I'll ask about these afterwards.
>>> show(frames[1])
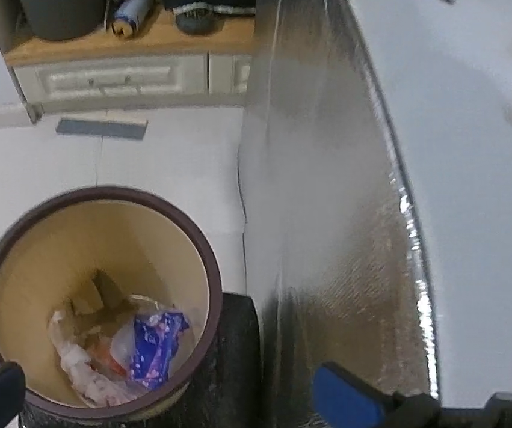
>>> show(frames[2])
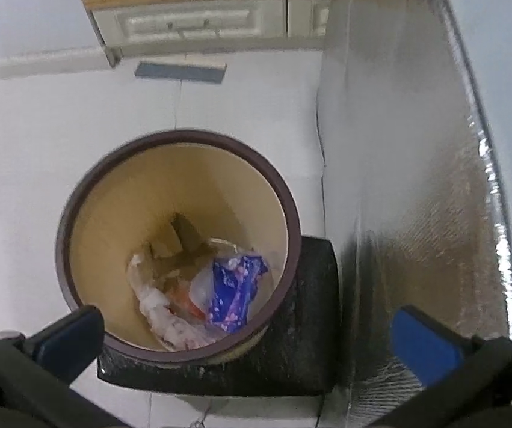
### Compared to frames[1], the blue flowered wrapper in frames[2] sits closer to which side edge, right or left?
Right

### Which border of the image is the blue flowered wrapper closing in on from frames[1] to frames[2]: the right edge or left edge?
Right edge

